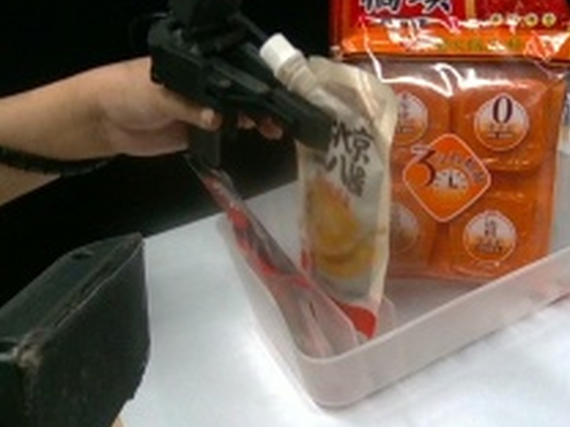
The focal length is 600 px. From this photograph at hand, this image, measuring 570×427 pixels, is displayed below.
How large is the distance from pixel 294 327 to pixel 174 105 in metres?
0.17

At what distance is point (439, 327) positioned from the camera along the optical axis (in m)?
0.36

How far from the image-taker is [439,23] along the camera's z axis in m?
0.42

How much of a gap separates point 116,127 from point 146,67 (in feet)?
0.17

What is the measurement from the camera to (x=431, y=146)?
42.0 cm

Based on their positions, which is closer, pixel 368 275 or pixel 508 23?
pixel 368 275

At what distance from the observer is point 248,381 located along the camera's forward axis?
0.41 m

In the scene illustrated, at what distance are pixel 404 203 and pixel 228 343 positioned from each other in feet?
0.55

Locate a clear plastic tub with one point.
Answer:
[505,291]

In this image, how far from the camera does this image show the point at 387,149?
12.10 inches

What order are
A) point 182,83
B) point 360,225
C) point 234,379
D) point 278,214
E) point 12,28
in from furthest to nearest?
point 12,28 → point 278,214 → point 234,379 → point 182,83 → point 360,225

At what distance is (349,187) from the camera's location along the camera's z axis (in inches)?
13.28

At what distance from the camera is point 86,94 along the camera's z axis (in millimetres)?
433

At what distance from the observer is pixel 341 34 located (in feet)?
1.48

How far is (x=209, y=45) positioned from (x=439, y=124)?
0.546 feet

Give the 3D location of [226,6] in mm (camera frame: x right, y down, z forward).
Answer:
(-36, -129, 382)

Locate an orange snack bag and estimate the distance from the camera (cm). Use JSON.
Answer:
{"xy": [464, 91], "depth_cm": 41.4}

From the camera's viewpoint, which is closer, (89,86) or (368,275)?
(368,275)

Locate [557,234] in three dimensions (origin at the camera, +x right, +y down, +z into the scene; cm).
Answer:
(19.2, 1.4, 41.0)
